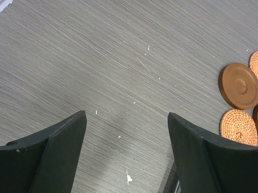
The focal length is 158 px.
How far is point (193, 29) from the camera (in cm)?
36.1
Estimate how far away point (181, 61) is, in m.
0.333
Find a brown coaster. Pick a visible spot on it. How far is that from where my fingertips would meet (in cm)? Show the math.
Where the fingertips would meet: at (126, 115), depth ≈ 14.9 cm
Brown coaster: at (239, 86), depth ≈ 35.5 cm
Ahead = object depth - fingertip depth = 35.5 - 14.9 = 20.6 cm
Right of the fingertips ≈ 25.3 cm
Down from the fingertips ≈ -4.2 cm
Distance = √(ahead² + right² + down²) = √(20.6² + 25.3² + (-4.2)²) = 32.9 cm
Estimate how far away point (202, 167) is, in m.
0.079
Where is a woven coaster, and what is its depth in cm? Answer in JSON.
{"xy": [239, 126], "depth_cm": 33.1}
